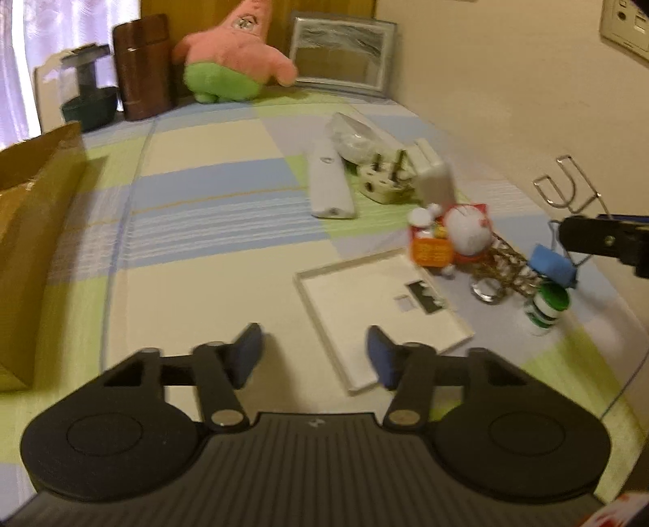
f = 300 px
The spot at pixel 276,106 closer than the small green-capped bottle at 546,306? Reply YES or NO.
NO

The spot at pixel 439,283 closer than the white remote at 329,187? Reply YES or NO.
YES

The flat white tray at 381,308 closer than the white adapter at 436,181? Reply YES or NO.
YES

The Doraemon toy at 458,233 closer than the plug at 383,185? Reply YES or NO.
YES

